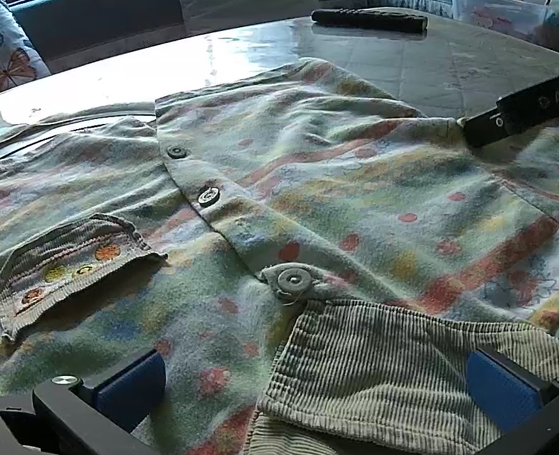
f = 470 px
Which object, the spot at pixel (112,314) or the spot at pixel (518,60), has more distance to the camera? the spot at pixel (518,60)
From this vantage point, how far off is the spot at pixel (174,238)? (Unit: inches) 9.0 inches
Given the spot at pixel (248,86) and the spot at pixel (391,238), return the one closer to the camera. the spot at pixel (391,238)
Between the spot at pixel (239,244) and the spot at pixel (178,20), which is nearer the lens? the spot at pixel (239,244)
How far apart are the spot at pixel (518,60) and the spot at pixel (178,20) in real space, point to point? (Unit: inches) 63.3 inches
